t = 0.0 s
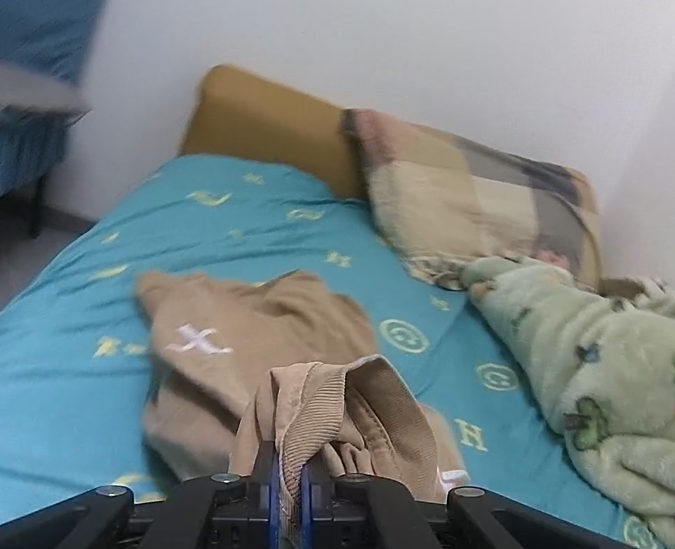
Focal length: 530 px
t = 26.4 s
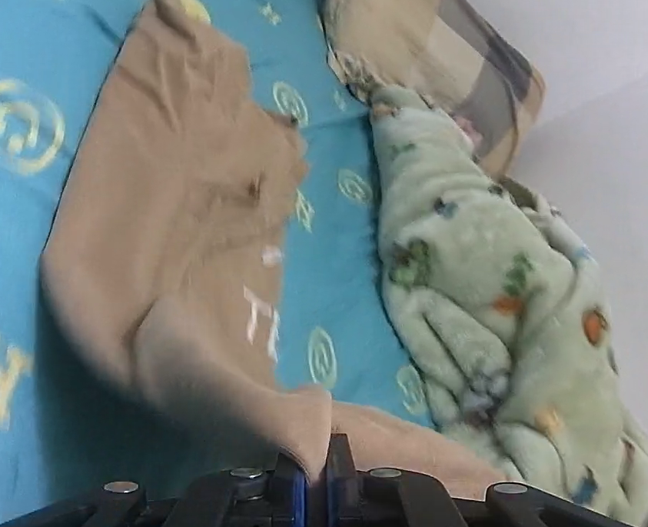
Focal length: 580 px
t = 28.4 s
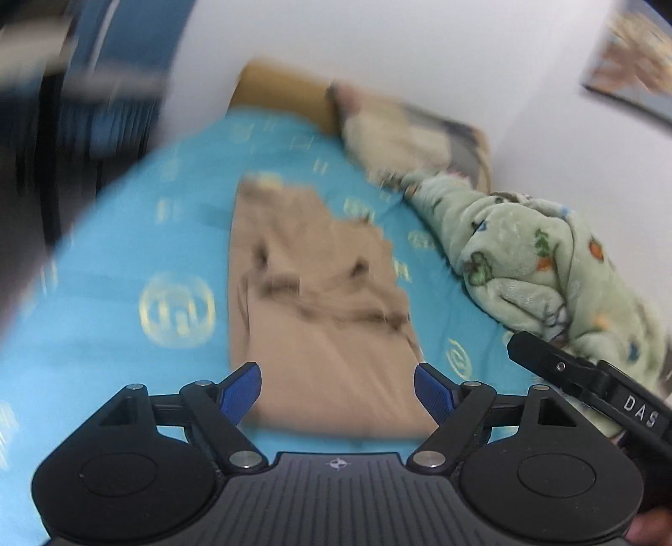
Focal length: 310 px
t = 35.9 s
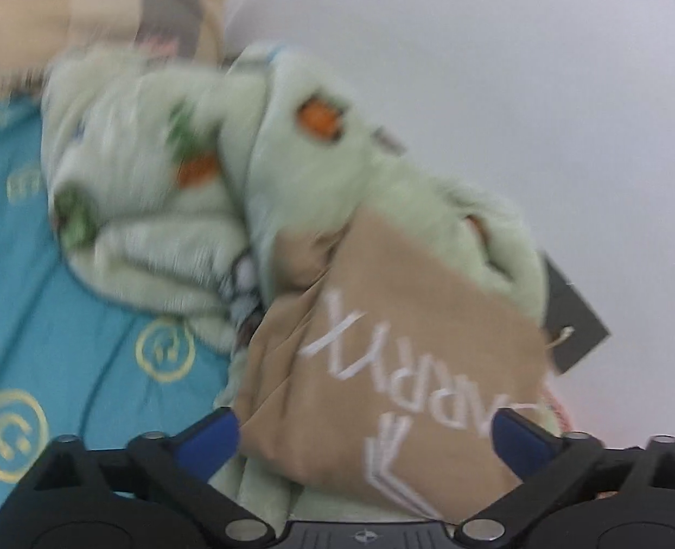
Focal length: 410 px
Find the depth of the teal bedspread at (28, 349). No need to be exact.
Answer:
Roughly 29 cm.
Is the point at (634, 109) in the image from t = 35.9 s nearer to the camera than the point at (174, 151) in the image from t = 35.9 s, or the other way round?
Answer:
The point at (174, 151) in the image from t = 35.9 s.
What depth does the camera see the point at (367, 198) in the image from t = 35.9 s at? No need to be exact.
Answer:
Roughly 33 cm.
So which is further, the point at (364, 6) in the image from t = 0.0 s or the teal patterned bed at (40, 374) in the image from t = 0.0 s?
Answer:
The point at (364, 6) in the image from t = 0.0 s.
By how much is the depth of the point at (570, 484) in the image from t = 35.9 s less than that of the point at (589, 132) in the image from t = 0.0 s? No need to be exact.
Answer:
125 cm.
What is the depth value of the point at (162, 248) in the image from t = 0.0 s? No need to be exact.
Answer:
Roughly 62 cm.
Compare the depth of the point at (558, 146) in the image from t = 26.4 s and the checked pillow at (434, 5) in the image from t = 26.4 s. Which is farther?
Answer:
The point at (558, 146) in the image from t = 26.4 s.
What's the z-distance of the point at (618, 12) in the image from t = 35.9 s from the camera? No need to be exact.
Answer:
Roughly 36 cm.
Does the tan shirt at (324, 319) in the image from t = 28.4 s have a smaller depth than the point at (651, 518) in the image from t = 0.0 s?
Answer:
Yes.
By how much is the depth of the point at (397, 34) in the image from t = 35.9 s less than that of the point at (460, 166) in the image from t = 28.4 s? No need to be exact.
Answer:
44 cm.
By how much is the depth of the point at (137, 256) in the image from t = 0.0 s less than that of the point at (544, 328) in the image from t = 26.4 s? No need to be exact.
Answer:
14 cm.
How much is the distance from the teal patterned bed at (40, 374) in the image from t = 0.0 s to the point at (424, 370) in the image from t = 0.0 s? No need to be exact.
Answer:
Roughly 44 cm.
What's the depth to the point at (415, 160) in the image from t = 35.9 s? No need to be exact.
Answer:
Roughly 58 cm.
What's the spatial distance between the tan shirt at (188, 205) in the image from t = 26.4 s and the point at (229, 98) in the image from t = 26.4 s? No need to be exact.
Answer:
Roughly 15 cm.
